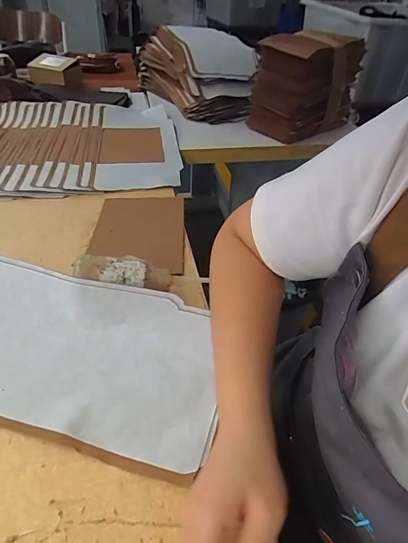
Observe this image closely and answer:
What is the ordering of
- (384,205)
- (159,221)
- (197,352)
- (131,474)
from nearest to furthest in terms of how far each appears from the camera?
(384,205) → (131,474) → (197,352) → (159,221)

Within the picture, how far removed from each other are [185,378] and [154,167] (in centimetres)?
49.9

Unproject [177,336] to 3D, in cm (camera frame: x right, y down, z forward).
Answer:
(-2.9, 7.3, 42.1)

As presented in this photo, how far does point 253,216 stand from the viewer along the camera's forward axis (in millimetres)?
333

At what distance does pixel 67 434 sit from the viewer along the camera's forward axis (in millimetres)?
350

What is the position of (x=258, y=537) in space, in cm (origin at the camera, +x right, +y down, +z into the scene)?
(3.2, 15.7, 22.4)

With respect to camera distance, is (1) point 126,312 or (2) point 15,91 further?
(2) point 15,91

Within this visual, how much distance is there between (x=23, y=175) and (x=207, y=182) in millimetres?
1067

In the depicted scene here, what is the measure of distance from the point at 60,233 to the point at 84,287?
0.666 ft

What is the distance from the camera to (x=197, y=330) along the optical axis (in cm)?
41.8

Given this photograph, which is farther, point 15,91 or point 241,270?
point 15,91

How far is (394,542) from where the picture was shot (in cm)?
21.4

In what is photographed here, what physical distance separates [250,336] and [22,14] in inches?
88.98

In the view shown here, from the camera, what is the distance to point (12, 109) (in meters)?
0.915

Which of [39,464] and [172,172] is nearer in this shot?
[39,464]

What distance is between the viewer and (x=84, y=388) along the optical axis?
15.23 inches

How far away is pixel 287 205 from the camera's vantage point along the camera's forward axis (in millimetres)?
300

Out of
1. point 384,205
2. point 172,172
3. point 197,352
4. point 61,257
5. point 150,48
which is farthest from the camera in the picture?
point 150,48

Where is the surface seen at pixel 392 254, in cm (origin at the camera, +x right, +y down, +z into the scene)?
(11.8, -1.1, 23.7)

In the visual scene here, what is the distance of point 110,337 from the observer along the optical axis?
1.409ft

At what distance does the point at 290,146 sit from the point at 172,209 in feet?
1.290

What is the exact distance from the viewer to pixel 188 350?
408 millimetres

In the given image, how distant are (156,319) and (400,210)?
0.279 m
